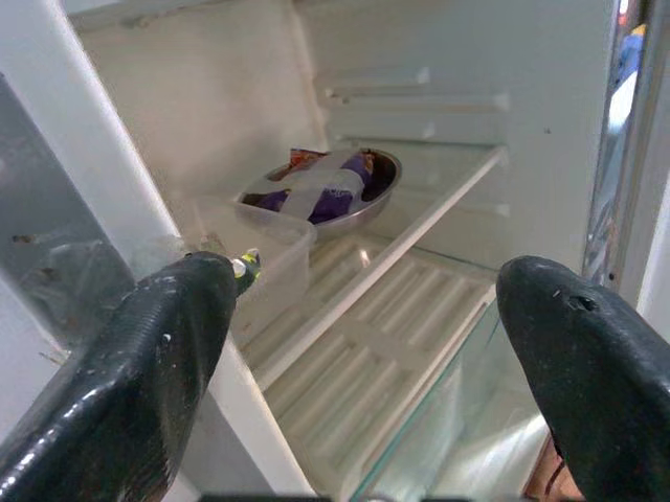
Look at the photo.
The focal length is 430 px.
which is nearer, the point at (26, 155) or the metal bowl at (324, 188)
The nearer one is the point at (26, 155).
which is nearer, the point at (633, 365) or the point at (106, 127)
The nearer one is the point at (633, 365).
which is nearer, the point at (447, 101) or the point at (277, 436)
The nearer one is the point at (277, 436).
which is nearer, the point at (364, 328) or the point at (627, 445)
The nearer one is the point at (627, 445).
How long would a straight line from the point at (627, 445) to the point at (633, 365) be?
Looks like 1.2 centimeters.
